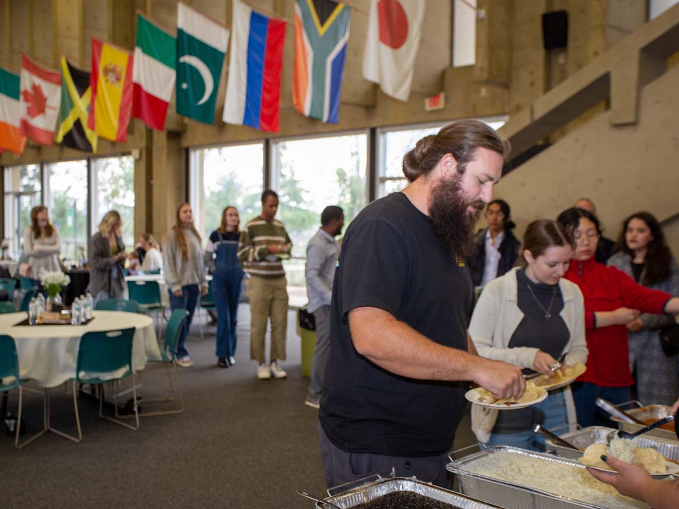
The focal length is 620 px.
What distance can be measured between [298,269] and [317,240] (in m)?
7.11

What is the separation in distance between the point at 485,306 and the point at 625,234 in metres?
2.10

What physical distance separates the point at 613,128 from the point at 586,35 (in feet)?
7.93

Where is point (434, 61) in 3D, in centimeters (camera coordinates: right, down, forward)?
(144, -293, 943)

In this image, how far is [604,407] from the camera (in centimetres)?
258

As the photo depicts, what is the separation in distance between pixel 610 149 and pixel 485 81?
101 inches

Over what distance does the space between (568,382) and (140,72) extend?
292 inches

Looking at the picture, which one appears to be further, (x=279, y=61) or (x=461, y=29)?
(x=461, y=29)

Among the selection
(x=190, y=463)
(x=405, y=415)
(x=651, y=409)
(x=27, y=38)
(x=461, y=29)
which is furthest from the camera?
(x=27, y=38)

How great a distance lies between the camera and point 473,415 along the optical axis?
2.66 metres

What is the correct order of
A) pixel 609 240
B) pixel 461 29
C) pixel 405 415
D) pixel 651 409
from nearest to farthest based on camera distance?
pixel 405 415 < pixel 651 409 < pixel 609 240 < pixel 461 29

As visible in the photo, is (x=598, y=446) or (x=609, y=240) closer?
(x=598, y=446)

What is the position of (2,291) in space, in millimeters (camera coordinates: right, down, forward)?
(-3960, 437, 7291)

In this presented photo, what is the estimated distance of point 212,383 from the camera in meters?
6.55

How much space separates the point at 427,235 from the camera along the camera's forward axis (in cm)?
183

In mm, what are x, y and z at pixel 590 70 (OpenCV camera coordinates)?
(2696, -1976, 6675)

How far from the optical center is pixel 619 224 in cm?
626

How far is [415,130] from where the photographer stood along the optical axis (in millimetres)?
10316

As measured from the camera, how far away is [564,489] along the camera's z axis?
189 centimetres

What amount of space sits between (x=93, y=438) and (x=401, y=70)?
5.12 meters

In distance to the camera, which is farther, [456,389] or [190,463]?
[190,463]

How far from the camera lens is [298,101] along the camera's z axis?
756 centimetres

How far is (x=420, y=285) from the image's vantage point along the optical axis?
70.2 inches
